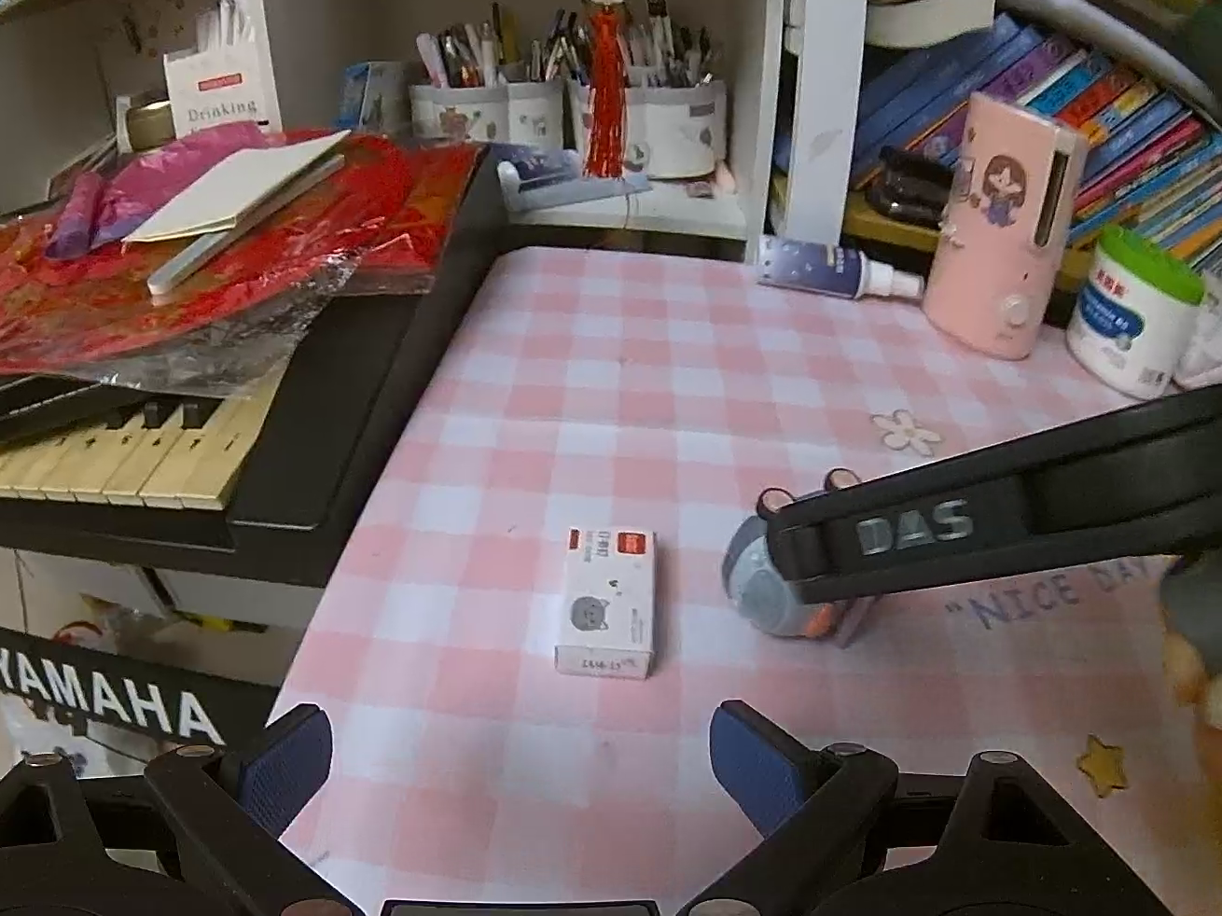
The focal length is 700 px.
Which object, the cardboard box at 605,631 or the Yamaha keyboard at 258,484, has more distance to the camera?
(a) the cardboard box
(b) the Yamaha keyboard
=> (b) the Yamaha keyboard
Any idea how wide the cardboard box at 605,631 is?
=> 0.03m
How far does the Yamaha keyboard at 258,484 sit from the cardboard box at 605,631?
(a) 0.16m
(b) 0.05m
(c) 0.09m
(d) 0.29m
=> (a) 0.16m
